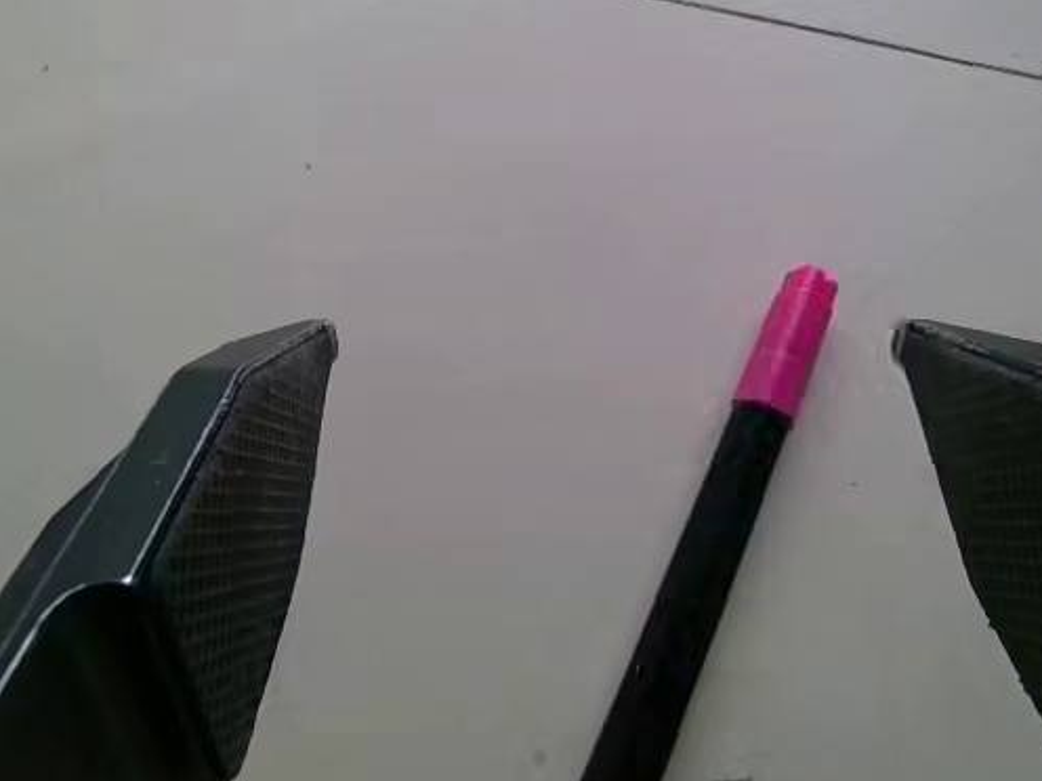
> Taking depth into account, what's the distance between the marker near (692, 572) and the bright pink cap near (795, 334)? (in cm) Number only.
5.2
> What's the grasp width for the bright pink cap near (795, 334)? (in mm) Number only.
12
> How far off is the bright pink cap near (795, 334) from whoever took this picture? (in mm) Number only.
166
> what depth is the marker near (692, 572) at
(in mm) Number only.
145
